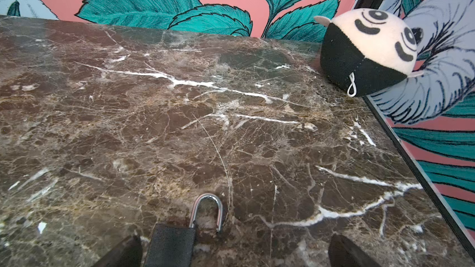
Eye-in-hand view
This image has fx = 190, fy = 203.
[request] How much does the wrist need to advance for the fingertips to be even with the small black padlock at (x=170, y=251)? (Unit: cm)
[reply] 2.6 centimeters
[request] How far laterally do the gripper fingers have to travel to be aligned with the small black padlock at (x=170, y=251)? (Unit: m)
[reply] 0.045 meters left
